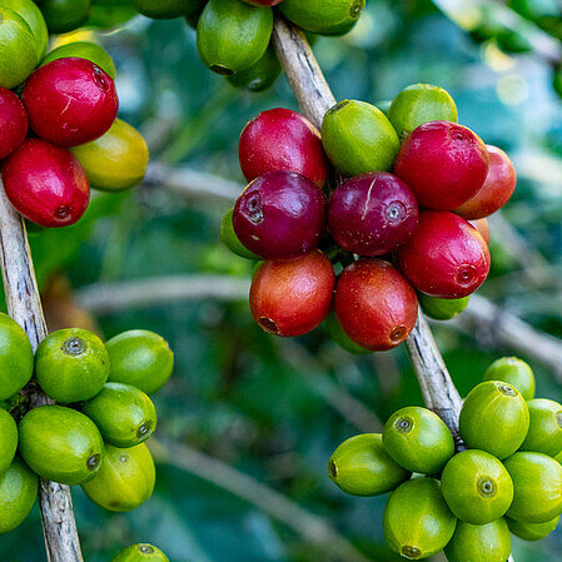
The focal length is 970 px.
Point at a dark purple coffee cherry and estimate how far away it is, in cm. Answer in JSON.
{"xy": [281, 215], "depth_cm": 13.9}
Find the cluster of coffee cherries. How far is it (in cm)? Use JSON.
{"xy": [0, 132], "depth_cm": 14.8}
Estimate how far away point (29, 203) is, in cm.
15.3
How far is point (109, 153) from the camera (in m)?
0.167
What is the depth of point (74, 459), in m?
0.142
